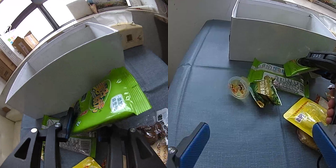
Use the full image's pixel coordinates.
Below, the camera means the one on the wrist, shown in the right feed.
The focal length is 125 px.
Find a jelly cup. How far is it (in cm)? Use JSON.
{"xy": [239, 88], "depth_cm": 24.4}
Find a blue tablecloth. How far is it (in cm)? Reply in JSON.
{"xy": [223, 129], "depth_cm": 20.7}
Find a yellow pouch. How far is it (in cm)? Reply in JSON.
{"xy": [304, 115], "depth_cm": 22.6}
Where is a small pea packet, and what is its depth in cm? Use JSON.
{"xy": [266, 93], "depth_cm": 23.6}
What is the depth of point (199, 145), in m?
0.084
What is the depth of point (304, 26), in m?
0.441
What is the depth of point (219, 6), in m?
0.415
